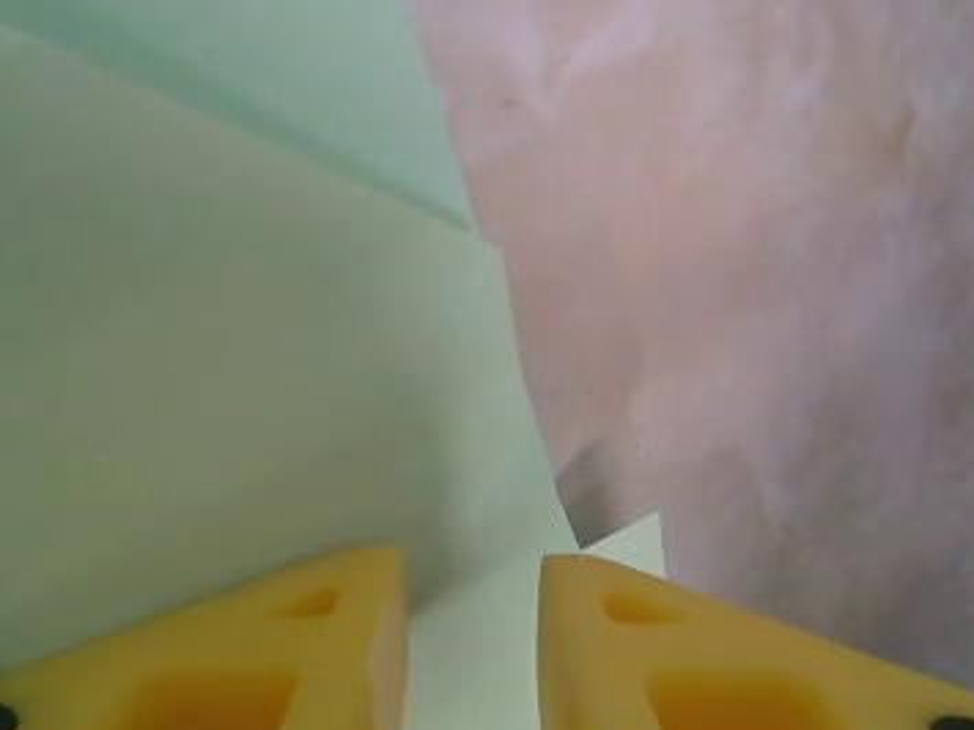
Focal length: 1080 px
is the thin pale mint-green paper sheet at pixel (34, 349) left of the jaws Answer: yes
